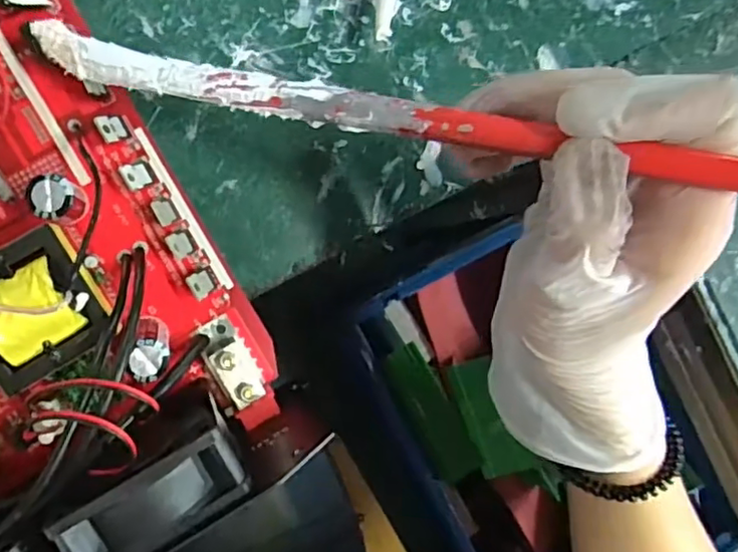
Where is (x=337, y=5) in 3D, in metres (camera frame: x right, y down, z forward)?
(-0.014, -0.115, 0.259)

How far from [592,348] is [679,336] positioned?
15.9 centimetres

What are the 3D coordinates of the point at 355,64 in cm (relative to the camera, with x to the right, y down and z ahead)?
(-0.7, -9.1, 26.2)

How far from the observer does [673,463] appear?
26.8 cm

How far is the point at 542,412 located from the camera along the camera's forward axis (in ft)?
0.831

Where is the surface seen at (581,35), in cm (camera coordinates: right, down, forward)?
(9.4, -11.0, 29.0)

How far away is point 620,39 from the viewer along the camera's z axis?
0.967ft

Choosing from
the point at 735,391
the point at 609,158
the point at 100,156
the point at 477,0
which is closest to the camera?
the point at 609,158

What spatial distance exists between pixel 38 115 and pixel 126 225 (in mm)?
53

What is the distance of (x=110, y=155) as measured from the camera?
23.3 cm

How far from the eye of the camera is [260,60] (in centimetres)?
25.1

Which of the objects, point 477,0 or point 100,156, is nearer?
point 100,156

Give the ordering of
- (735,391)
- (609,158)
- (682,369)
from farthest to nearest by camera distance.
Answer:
(682,369)
(735,391)
(609,158)

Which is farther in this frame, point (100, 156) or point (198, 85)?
point (100, 156)

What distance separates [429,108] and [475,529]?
0.828m

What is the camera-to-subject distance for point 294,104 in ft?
0.619

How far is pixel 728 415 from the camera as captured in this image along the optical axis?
0.338 metres

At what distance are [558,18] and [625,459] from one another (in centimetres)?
18.9

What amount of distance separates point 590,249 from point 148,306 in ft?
0.538

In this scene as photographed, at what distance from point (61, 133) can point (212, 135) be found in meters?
0.059

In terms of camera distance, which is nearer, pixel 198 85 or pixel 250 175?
pixel 198 85

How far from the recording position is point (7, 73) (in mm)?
220

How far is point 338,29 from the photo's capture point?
26.0 cm
